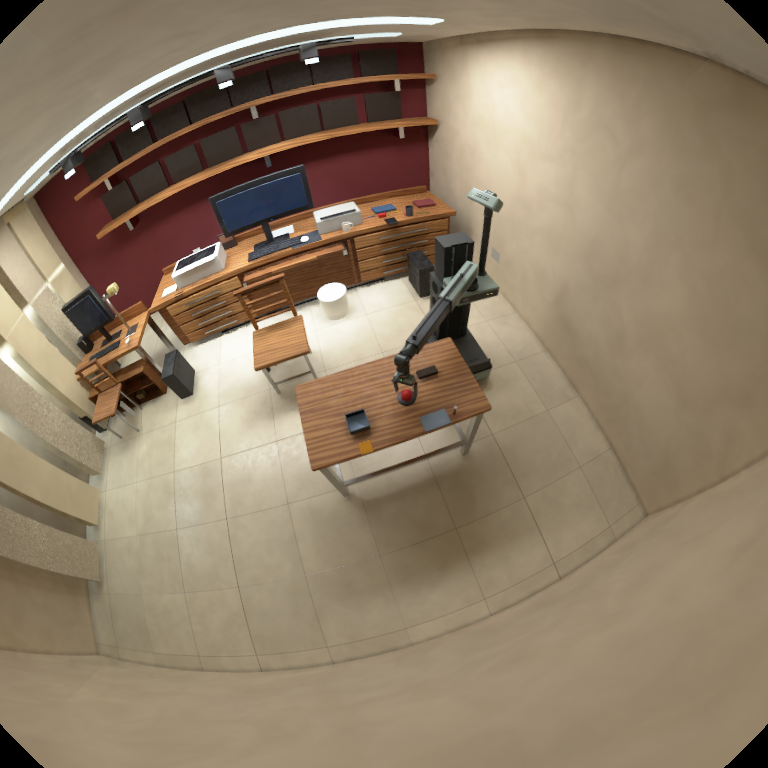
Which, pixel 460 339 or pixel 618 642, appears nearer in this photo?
pixel 618 642

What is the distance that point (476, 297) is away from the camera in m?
2.053

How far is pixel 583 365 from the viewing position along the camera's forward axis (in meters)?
2.404

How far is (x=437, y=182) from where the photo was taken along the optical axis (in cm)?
378.7

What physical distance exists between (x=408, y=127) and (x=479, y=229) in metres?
1.832

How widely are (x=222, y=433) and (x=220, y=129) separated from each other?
3.620m

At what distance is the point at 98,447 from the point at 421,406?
3854mm

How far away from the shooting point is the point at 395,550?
2.047 meters

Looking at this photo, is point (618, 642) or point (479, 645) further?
point (479, 645)

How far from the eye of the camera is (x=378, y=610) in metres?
1.798

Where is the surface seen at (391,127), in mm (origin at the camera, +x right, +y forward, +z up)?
(92, 2870, 3137)

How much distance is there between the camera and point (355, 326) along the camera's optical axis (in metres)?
3.329

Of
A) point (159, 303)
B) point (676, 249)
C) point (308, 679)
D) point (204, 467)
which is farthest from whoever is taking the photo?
point (159, 303)

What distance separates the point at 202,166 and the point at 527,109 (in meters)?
3.666

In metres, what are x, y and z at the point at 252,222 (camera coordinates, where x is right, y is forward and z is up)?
(-1.419, 2.816, 1.743)

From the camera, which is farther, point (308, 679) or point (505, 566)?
point (505, 566)

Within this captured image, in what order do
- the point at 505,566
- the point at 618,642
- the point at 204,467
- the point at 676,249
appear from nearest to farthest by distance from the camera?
the point at 618,642 → the point at 676,249 → the point at 505,566 → the point at 204,467

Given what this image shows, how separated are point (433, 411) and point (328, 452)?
64.4cm

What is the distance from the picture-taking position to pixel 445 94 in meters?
2.492

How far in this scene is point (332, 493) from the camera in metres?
2.338

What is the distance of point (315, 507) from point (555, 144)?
3.477 m

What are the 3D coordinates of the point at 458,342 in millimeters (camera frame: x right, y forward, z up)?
(673, 2720, 375)

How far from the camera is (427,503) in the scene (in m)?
2.226
